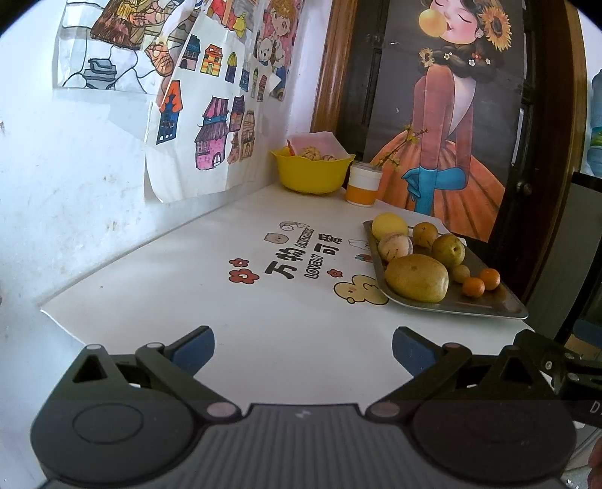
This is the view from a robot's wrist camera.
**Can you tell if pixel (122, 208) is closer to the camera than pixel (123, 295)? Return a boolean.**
false

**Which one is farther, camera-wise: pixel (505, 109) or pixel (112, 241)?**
That's pixel (505, 109).

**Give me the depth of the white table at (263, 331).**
Looks like 209 mm.

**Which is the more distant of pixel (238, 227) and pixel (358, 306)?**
Farther: pixel (238, 227)

